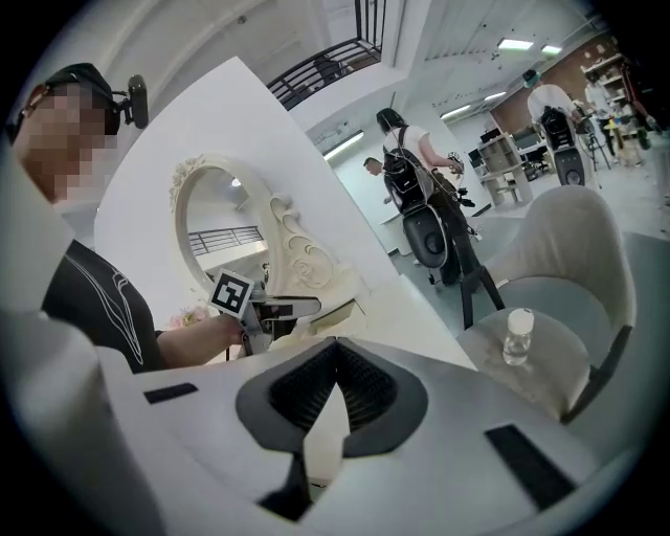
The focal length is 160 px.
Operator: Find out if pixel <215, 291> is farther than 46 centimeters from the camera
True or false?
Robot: false
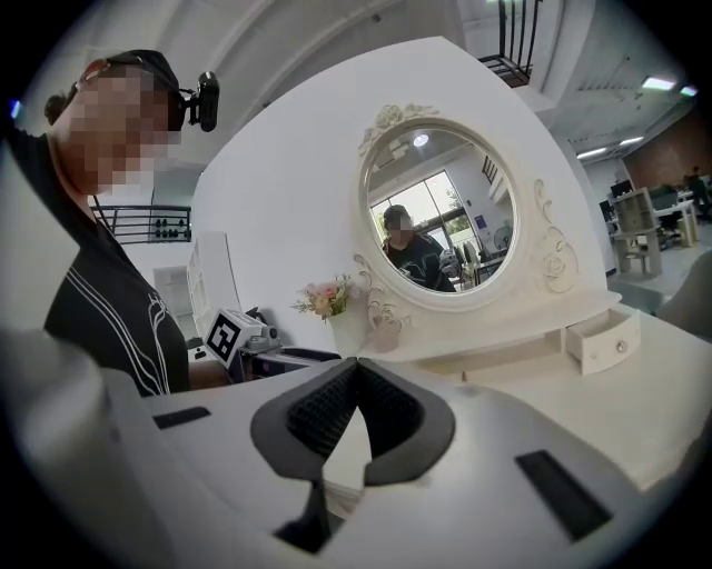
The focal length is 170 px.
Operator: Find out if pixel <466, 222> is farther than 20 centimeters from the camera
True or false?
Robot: true
